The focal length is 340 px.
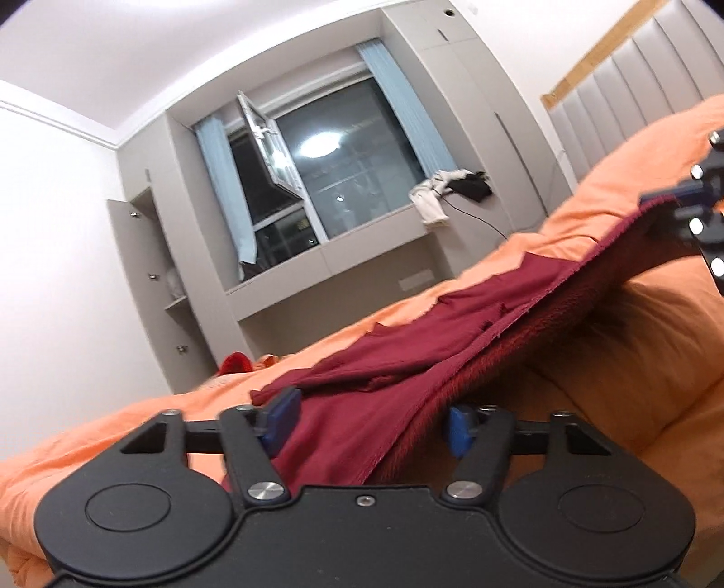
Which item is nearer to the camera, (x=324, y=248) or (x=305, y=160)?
(x=324, y=248)

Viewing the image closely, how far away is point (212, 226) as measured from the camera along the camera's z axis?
223.0cm

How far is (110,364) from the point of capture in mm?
1495

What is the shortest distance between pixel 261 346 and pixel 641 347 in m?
2.32

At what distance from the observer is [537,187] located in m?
1.90

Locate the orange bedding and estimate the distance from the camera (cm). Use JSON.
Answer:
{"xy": [634, 343], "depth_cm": 15.4}

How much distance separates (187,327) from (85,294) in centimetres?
91.6

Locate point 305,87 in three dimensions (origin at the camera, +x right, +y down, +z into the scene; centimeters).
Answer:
(-57.0, -197.1, 243.7)

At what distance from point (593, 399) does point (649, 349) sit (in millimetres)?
49

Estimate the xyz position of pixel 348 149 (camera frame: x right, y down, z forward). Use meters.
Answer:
(-0.196, -1.454, 2.745)

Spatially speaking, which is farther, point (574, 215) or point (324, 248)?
point (324, 248)

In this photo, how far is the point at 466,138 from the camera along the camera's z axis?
192.6 cm

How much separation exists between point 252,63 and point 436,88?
4.604 ft

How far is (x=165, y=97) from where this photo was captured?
1.93 m

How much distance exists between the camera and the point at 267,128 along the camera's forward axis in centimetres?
238.3

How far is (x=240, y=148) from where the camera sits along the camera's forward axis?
8.551 feet

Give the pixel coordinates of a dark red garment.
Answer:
(407, 362)

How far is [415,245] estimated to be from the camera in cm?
250.3

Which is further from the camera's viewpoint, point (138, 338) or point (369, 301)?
point (369, 301)
